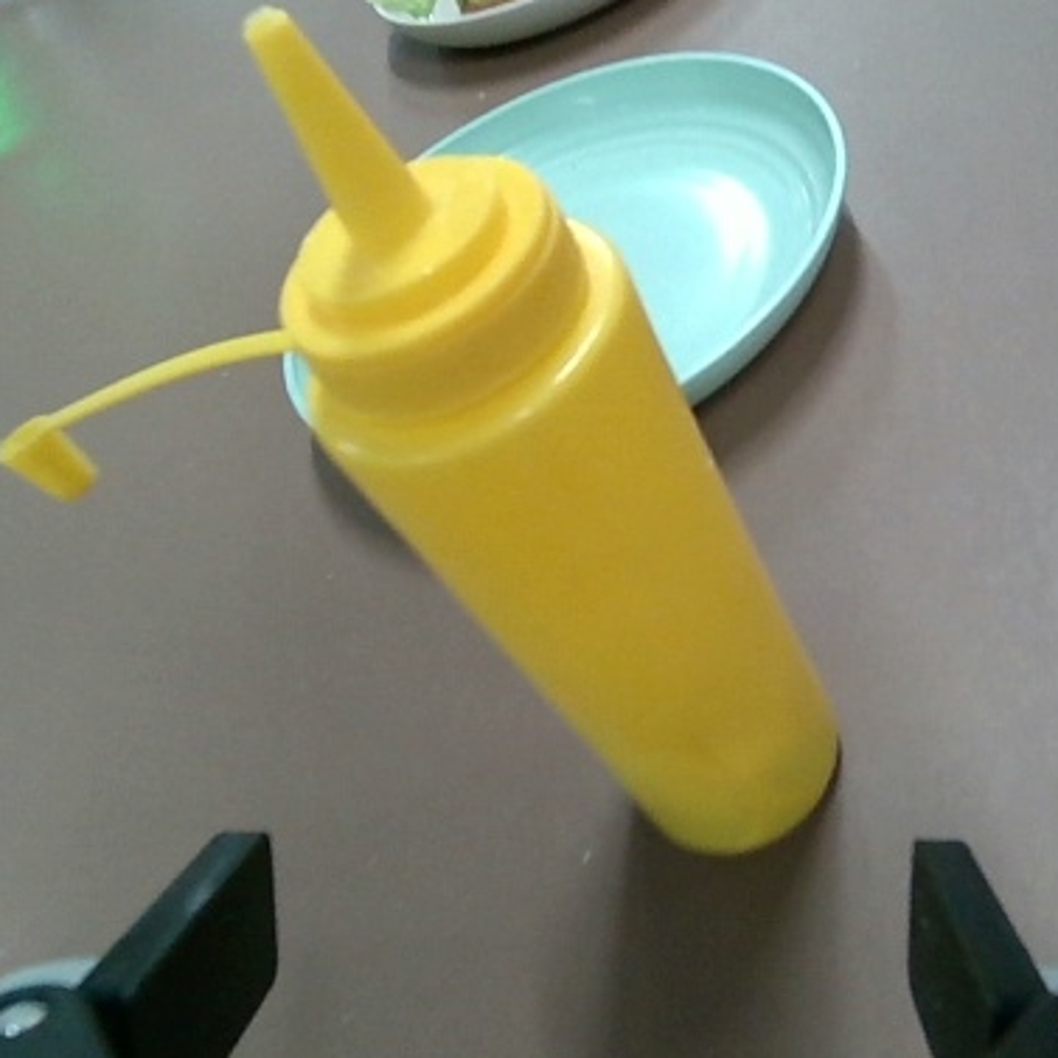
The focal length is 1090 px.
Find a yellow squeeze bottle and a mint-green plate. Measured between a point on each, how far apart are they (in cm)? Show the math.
Yellow squeeze bottle: pixel (495, 399), depth ≈ 12.8 cm
Mint-green plate: pixel (702, 155), depth ≈ 39.0 cm
Gap in the image plane ≈ 10.9 cm
Depth gap = 39.0 - 12.8 = 26.2 cm
Total distance = √(gap in the image plane² + depth gap²) = √(10.9² + 26.2²) = 28.4 cm
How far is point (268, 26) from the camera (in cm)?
11.3
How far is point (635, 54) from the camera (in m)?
0.48
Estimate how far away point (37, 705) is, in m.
0.34
